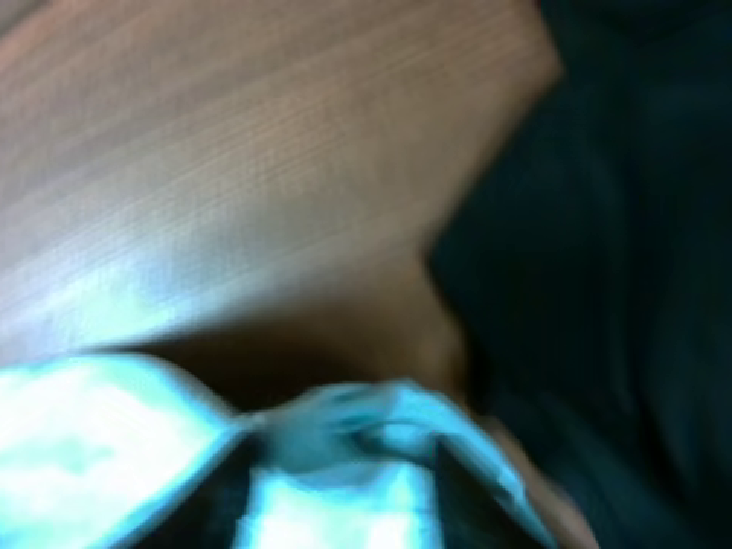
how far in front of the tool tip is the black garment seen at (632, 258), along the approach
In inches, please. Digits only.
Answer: 5.9
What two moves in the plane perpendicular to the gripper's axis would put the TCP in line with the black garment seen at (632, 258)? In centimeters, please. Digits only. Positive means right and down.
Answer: 14.0, 2.1
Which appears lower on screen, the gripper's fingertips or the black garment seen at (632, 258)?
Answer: the gripper's fingertips
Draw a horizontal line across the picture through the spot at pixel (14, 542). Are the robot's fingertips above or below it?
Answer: above
